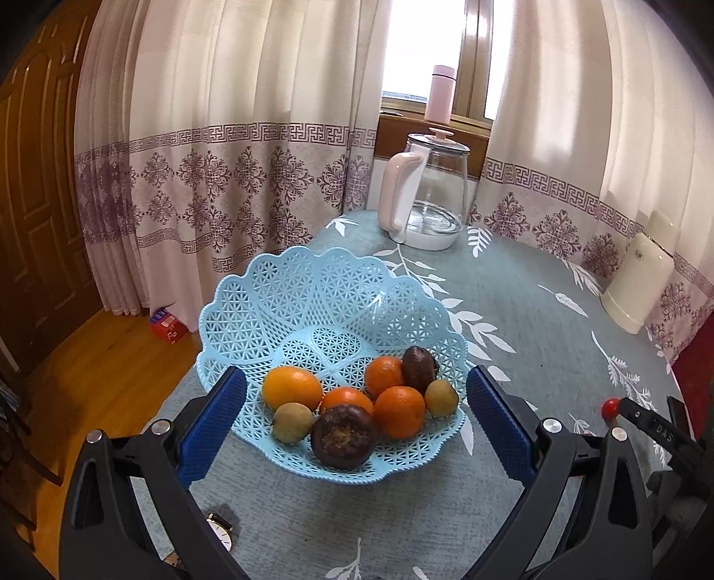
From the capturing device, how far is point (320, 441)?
0.483ft

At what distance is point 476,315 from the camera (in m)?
0.33

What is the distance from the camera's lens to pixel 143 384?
34.18 inches

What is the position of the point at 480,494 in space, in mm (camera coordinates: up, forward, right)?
(-157, 153, 98)

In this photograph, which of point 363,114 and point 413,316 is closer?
point 413,316

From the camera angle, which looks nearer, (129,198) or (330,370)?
(330,370)

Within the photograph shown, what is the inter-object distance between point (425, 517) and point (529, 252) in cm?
55.4

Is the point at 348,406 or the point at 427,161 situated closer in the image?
the point at 348,406

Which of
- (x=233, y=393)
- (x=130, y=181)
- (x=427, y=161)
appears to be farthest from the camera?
(x=130, y=181)

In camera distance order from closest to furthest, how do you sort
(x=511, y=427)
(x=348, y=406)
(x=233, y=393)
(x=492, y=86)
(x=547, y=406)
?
(x=511, y=427) → (x=233, y=393) → (x=348, y=406) → (x=547, y=406) → (x=492, y=86)

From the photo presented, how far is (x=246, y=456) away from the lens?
0.16 metres

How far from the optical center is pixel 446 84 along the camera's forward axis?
491mm

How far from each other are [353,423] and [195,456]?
10.7cm

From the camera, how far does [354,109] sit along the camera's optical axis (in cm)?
54.6

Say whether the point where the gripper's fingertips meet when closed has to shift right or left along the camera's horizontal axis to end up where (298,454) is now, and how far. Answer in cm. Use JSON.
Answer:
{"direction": "left", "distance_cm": 3.5}

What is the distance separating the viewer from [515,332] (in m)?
0.31

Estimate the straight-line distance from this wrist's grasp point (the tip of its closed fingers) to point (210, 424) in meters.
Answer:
0.07

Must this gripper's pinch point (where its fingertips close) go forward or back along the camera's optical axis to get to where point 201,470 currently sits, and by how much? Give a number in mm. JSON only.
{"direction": "back", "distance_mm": 67}

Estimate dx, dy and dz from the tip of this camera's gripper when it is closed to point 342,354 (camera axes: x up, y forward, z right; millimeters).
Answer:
(-23, 120, -11)

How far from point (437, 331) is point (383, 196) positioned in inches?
9.35

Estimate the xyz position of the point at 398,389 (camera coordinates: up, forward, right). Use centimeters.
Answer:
(-6.8, 18.4, 3.1)

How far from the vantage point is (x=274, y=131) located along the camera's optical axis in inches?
23.45

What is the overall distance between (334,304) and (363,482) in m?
0.19

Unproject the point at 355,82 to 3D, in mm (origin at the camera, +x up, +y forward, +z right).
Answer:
(490, 504, 3)

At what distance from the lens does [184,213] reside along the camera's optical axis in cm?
80.6

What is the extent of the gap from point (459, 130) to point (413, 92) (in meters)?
0.25

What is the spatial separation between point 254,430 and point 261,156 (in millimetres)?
656
